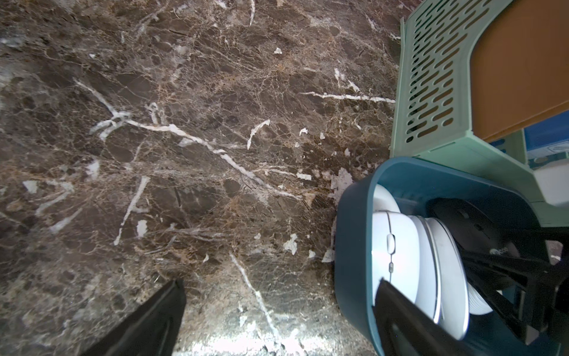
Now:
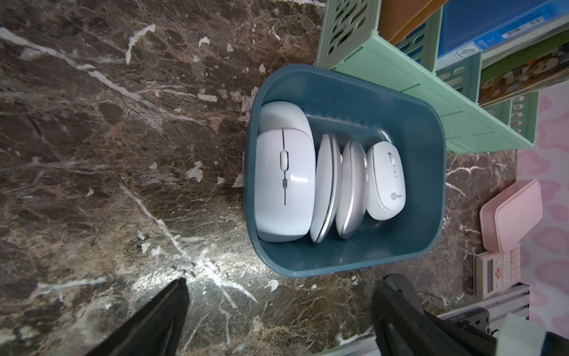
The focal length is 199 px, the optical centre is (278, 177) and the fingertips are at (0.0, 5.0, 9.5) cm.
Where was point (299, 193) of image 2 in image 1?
[403, 278]
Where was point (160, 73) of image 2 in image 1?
[270, 156]
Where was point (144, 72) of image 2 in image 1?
[259, 155]
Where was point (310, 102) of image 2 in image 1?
[402, 186]
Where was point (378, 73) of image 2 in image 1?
[465, 163]
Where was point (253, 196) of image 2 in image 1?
[370, 280]
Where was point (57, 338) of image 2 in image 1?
out of view
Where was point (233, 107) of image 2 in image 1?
[323, 185]
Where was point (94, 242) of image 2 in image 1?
[201, 310]
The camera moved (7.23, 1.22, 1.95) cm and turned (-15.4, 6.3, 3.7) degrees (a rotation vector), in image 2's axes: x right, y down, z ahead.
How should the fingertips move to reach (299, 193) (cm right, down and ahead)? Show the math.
Same point in image 1: (403, 278)
Lens distortion: small
Corrected for the turn = (403, 278) rotated by (15.4, -6.3, -3.7) degrees = (369, 208)
Parallax in x = 369 - 299 = 70 px
Pixels from centre = 369 - 278 = 91 px
Depth = (focal length × move right - pixels from centre × move ahead) / parallax = (199 × 7.23 - 91 × 1.95) / 70 = (1438.77 - 177.45) / 70 = 1261.32 / 70 = 18.0 cm
Right of the camera = (x - centre x) × depth / focal length = (299 - 278) × 18.0 / 199 = 1.9 cm
Down from the camera = (y - centre y) × depth / focal length = (193 - 177) × 18.0 / 199 = 1.4 cm
From the fingertips = (right, down, depth) - fingertips = (1.9, 1.4, 18.0) - (0.0, 5.0, 9.5) = (1.9, -3.6, 8.5) cm
Is that point where the fingertips would close? no
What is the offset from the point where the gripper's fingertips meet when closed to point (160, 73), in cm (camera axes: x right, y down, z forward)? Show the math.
Same point in image 1: (270, 156)
Lens distortion: small
Corrected for the turn = (270, 156) rotated by (15.4, -6.3, -3.7) degrees = (243, 100)
Parallax in x = 243 - 160 = 83 px
Pixels from centre = 243 - 278 = -35 px
Depth = (focal length × move right - pixels from centre × move ahead) / parallax = (199 × 7.23 - (-35) × 1.95) / 83 = (1438.77 - (-68.25)) / 83 = 1507.02 / 83 = 18.2 cm
Right of the camera ≈ -10.8 cm
Down from the camera ≈ -8.9 cm
From the fingertips = (right, down, depth) - fingertips = (-10.8, -8.9, 18.2) - (0.0, 5.0, 9.5) = (-10.8, -13.9, 8.7) cm
Is that point where the fingertips would close? no
